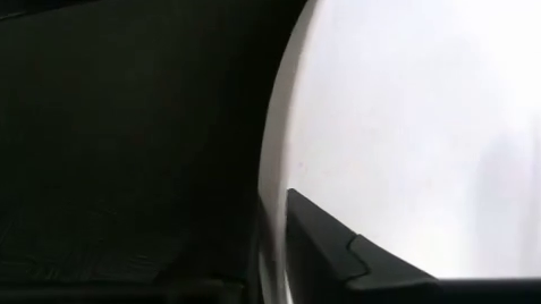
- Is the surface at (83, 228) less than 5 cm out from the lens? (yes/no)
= no
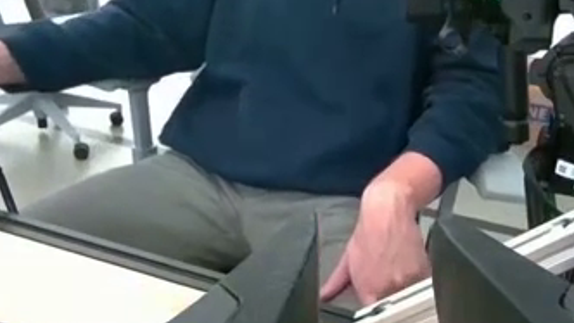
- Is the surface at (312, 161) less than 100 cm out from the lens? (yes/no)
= yes
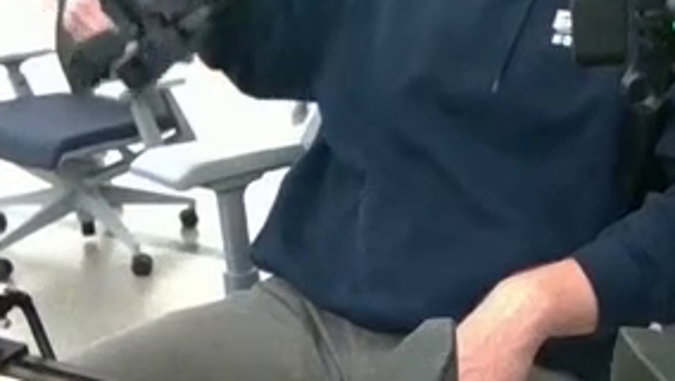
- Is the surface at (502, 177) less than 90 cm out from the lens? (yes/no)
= yes
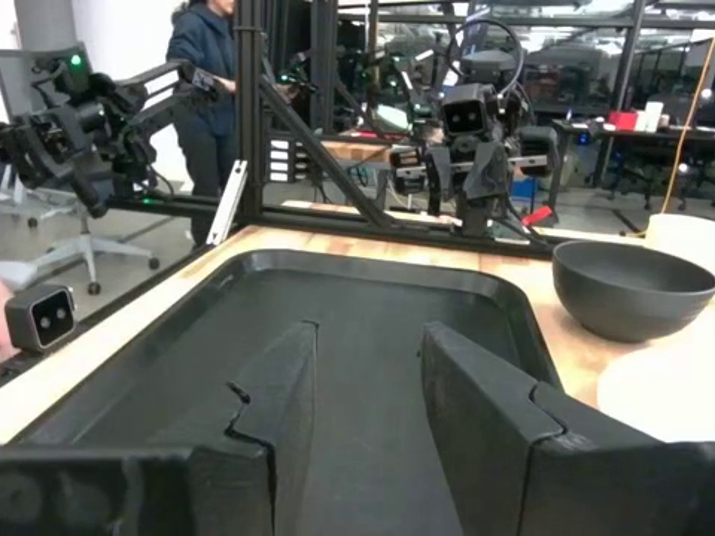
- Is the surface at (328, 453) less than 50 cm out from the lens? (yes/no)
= yes
